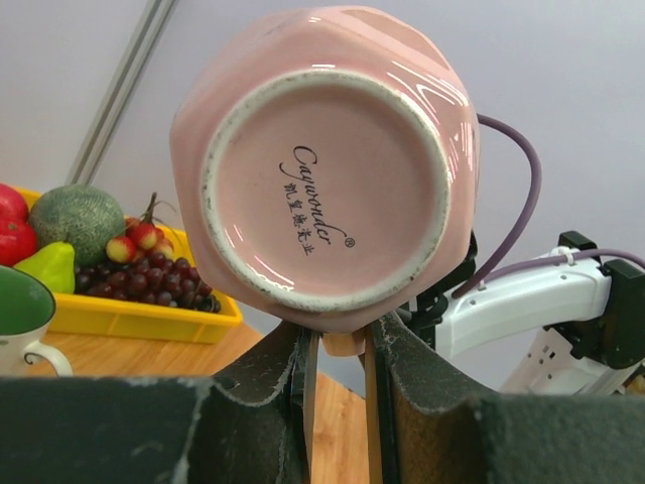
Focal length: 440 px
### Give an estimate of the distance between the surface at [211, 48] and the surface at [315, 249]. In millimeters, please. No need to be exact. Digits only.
783

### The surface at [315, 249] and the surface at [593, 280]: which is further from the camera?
surface at [593, 280]

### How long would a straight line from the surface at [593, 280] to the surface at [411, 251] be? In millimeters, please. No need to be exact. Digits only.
375

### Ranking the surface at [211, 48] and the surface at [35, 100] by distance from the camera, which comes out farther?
surface at [211, 48]

